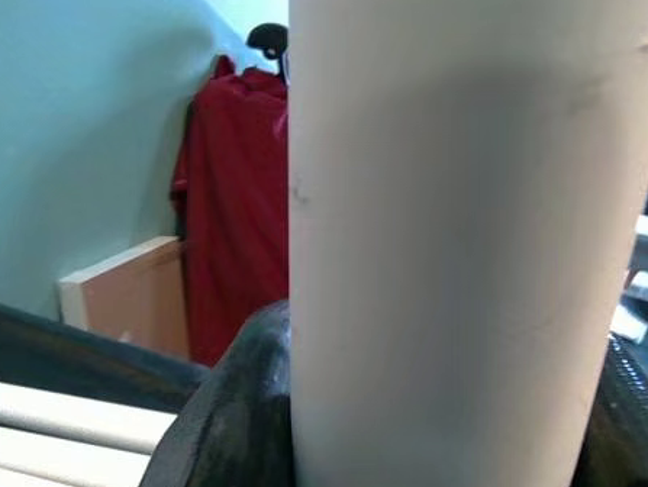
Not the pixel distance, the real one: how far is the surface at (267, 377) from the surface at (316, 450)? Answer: Approximately 1.0 cm.
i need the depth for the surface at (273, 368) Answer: The surface at (273, 368) sits about 6.8 cm away.
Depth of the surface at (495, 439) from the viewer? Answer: Approximately 5.4 cm.
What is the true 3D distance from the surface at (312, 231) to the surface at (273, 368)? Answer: Somewhere around 2.0 cm.
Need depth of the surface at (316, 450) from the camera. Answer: Somewhere near 6.0 cm.
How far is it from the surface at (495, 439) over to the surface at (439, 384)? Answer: Somewhere around 0.8 cm.
